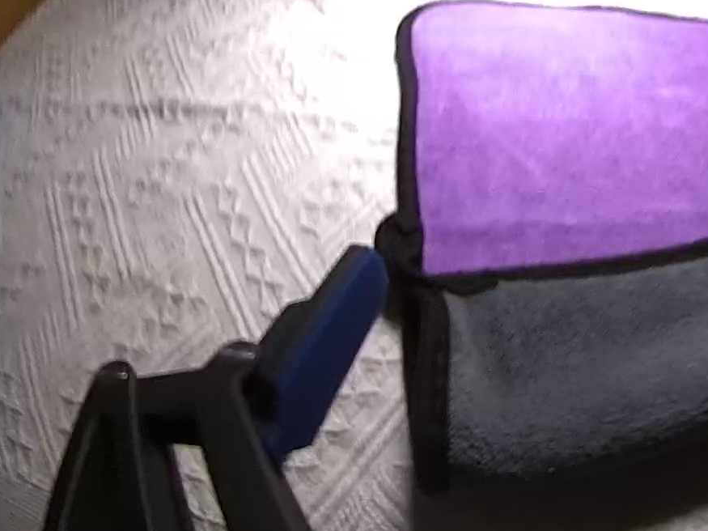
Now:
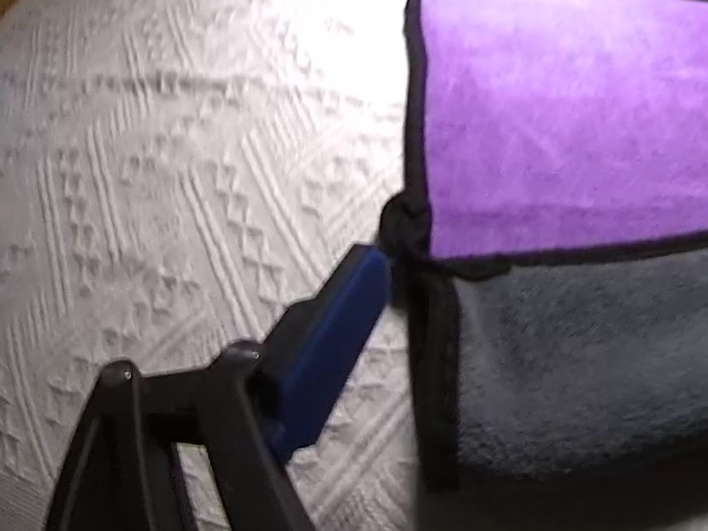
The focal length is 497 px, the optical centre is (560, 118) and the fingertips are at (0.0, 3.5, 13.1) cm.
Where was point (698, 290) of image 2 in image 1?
[677, 302]
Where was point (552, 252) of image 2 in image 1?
[537, 267]
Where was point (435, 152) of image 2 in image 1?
[426, 174]
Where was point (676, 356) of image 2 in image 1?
[655, 363]
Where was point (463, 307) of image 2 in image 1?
[452, 319]
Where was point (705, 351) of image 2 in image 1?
[683, 358]
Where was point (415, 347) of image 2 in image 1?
[409, 358]
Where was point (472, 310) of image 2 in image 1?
[462, 322]
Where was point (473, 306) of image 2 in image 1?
[462, 318]
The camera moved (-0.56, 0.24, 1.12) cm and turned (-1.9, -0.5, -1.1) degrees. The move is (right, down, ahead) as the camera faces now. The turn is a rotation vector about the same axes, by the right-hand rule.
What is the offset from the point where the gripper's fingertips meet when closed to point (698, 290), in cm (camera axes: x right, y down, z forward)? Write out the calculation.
Same point in image 1: (677, 302)
Lens distortion: too large to triangulate
Depth by eye ~ 18.1 cm
Right of the camera ~ 5.4 cm
Down from the camera ~ 6.7 cm
From the fingertips = (right, down, depth) - fingertips = (5.4, 6.7, 18.1) - (0.0, 3.5, 13.1) = (5.4, 3.2, 5.0) cm
Would the fingertips close on that exact spot? no
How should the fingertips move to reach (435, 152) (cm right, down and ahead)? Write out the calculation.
Same point in image 1: (426, 174)
Lens distortion: small
With the camera's turn undone = (426, 174) rotated by (1.9, 0.5, 1.1) degrees = (430, 155)
Shift in x = 430 - 435 = -5 px, too small to triangulate
Depth by eye ~ 21.0 cm
Right of the camera = (x - centre x) * depth / focal length = (435 - 560) * 21.0 / 497 = -5.3 cm
Down from the camera = (y - centre y) * depth / focal length = (152 - 118) * 21.0 / 497 = 1.4 cm
From the fingertips = (right, down, depth) - fingertips = (-5.3, 1.4, 21.0) - (0.0, 3.5, 13.1) = (-5.3, -2.1, 7.9) cm
Would the fingertips close on that exact spot? no
